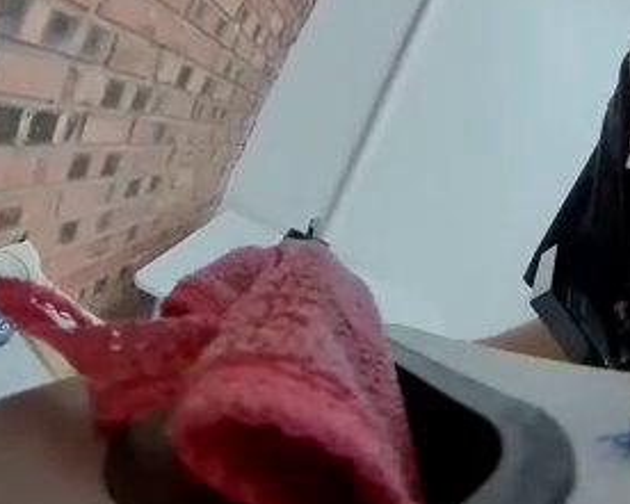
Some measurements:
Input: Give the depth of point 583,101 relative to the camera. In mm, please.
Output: 977 mm.
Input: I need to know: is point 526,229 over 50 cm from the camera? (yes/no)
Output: Yes.
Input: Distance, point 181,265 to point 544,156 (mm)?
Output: 1225 mm.
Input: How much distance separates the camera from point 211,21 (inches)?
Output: 21.9 in.
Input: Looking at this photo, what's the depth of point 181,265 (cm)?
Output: 76.9 cm.
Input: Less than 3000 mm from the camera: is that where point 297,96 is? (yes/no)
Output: Yes.
